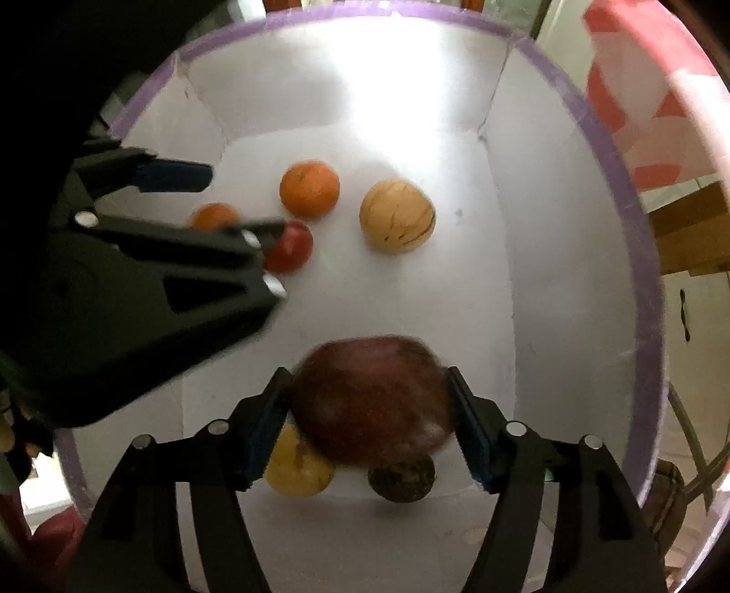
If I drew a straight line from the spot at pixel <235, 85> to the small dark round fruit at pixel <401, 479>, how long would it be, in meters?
roughly 0.295 m

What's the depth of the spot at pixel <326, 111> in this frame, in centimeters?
roughly 19.3 cm

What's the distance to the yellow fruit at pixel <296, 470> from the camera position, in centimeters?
roughly 12.9 cm

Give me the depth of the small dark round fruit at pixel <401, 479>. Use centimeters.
roughly 13.4 cm

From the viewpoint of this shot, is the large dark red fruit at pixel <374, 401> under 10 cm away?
yes

